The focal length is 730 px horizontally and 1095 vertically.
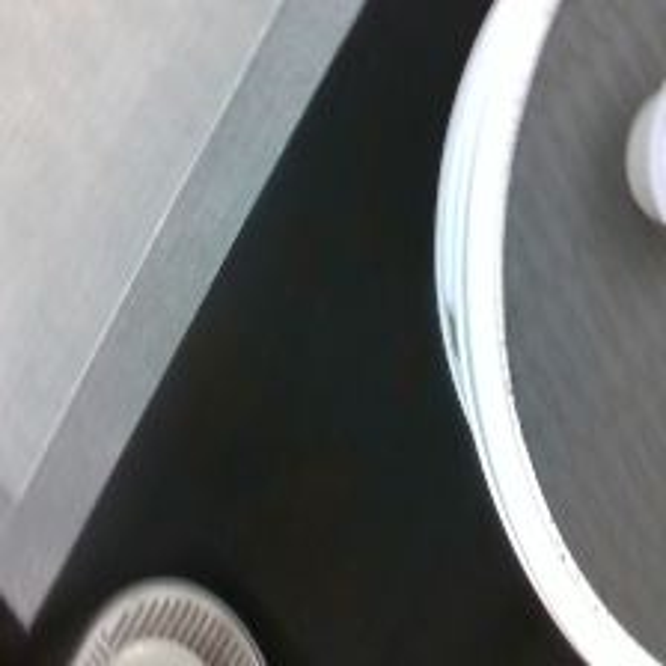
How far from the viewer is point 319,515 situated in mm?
493

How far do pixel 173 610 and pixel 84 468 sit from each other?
92 millimetres

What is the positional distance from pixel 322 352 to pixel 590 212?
8.65 inches

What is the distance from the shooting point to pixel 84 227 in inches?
19.37

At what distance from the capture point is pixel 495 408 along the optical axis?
0.305 metres

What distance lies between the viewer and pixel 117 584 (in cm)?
50.2

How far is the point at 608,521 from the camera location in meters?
0.315

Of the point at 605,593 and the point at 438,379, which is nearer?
the point at 605,593

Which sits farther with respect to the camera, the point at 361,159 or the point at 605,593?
the point at 361,159

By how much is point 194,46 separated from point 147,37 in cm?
3.2

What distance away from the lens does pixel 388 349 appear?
0.484 meters

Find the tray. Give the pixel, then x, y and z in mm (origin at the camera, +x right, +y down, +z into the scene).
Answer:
(471, 343), at (53, 3, 304)

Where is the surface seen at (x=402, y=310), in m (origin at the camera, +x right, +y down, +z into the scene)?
(0.039, -0.010, 0.482)

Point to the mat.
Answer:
(132, 179)

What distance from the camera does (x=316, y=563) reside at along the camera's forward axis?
1.624ft

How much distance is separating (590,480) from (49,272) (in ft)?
1.181

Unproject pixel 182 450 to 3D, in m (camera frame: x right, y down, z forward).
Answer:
(-0.109, 0.053, 0.496)

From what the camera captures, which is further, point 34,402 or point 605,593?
point 34,402

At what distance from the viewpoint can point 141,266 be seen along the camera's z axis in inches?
19.34
